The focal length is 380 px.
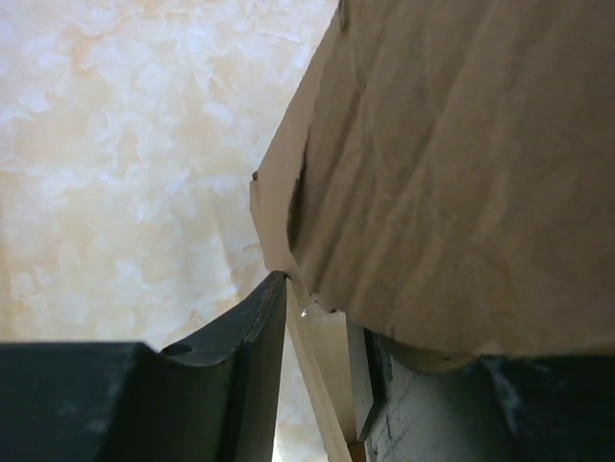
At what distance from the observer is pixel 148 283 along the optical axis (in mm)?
255

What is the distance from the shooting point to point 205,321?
0.26m

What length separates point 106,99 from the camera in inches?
10.91

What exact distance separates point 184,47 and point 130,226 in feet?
0.49

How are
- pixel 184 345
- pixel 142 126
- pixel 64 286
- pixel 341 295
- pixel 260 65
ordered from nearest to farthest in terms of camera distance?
pixel 184 345, pixel 341 295, pixel 64 286, pixel 142 126, pixel 260 65

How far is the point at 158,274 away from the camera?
0.846ft

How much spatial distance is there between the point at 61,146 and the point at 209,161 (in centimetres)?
10.3

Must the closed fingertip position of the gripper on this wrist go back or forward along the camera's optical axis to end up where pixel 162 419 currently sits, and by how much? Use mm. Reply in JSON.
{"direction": "back", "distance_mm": 109}

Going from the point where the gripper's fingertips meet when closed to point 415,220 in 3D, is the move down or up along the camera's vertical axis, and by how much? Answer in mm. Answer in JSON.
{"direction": "up", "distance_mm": 22}

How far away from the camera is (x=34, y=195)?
0.25 meters

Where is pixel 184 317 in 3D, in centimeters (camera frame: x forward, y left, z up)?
(25.5, 8.7, -5.8)

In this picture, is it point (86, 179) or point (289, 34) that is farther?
point (289, 34)

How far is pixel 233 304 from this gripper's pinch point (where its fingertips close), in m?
0.13

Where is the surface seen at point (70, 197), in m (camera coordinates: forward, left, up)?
(0.258, 0.168, 0.023)

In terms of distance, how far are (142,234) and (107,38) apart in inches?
6.22

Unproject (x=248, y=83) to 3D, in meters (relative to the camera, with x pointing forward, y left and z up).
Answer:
(0.301, 0.052, 0.119)

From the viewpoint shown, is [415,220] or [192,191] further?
[192,191]

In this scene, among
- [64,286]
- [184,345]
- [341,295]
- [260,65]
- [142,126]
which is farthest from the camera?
[260,65]

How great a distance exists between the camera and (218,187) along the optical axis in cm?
27.9

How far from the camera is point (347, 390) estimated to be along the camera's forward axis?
0.26m

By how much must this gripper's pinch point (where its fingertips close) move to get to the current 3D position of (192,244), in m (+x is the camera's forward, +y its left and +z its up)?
(0.117, 0.086, 0.010)

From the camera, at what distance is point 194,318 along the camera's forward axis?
0.26 m

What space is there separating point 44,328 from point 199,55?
227mm

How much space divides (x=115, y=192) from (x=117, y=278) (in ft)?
0.20

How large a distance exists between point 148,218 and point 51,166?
0.249 feet

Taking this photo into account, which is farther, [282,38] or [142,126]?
[282,38]

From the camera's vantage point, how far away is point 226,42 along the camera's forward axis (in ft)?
1.00
